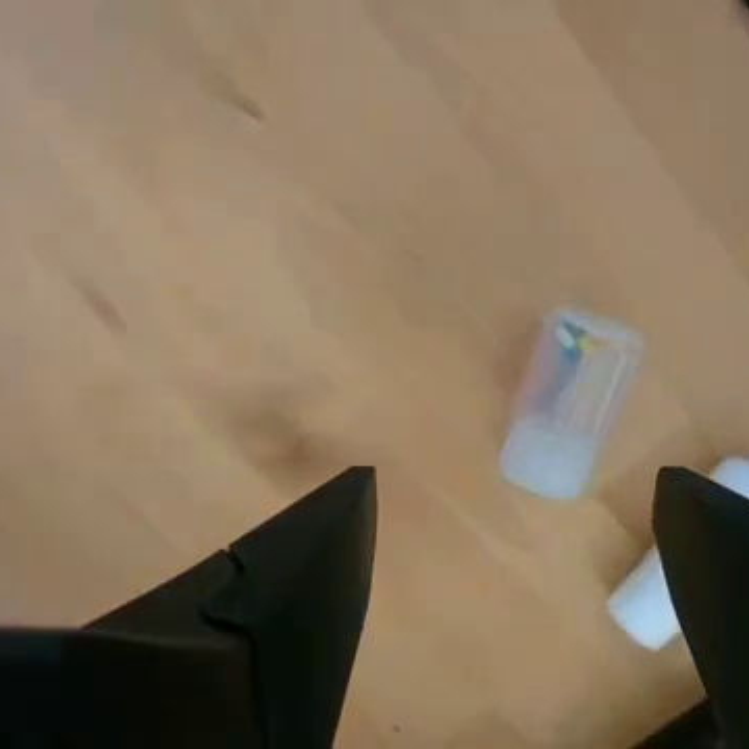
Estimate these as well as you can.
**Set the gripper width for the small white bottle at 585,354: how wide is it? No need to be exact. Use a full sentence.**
The width across the small white bottle at 585,354 works out to 37 millimetres.

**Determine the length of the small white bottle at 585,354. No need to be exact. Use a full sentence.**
The estimate for the length of the small white bottle at 585,354 is 68 millimetres.

